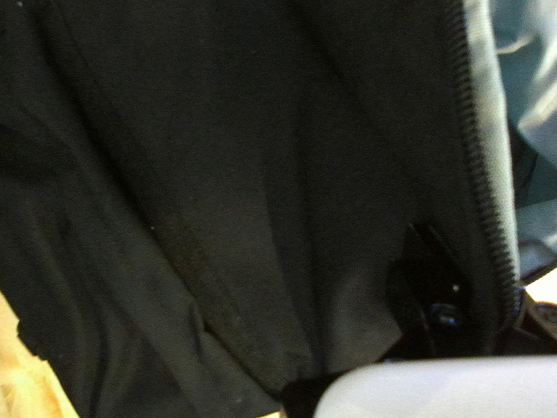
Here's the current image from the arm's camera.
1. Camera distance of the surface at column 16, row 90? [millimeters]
268
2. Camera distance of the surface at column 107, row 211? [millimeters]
283
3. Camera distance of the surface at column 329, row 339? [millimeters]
277
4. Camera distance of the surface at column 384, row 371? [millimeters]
79
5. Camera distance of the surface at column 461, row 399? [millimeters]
74
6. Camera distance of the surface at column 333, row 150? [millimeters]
258
